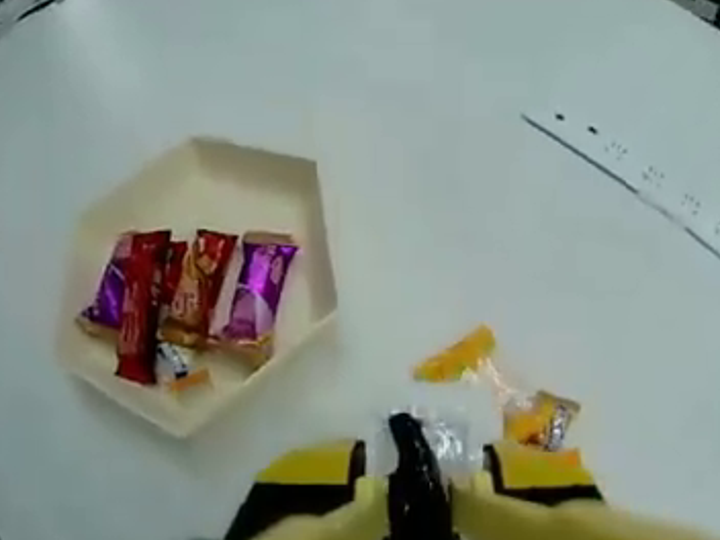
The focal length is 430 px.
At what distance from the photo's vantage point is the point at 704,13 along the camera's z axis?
5.727 ft

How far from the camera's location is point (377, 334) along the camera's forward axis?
0.26 metres

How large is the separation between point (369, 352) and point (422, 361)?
3.1cm

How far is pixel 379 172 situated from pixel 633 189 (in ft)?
0.70

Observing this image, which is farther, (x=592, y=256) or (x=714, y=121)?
(x=714, y=121)

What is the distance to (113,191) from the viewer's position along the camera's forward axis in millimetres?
290

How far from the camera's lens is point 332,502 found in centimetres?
7.7

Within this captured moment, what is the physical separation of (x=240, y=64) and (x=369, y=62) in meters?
0.14

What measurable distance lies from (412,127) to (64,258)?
1.045 ft

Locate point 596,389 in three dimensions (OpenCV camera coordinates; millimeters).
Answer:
(140, 75, 226)

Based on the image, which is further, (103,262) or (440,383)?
(103,262)

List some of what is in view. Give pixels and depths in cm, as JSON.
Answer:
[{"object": "white round table", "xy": [451, 15], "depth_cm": 45.8}, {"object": "long thin strip", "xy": [655, 203], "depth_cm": 29.4}, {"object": "beige hexagonal tray", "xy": [221, 164], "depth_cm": 31.2}]

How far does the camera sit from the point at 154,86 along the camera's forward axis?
1.353ft

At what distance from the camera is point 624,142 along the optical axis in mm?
333

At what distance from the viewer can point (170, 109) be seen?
0.39 meters

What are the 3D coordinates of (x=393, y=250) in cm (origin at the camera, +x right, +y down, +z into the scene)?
(2.2, -1.3, 28.6)

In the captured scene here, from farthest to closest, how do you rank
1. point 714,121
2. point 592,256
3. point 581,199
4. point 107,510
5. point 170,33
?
point 170,33, point 714,121, point 581,199, point 592,256, point 107,510

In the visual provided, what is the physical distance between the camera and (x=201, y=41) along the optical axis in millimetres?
457
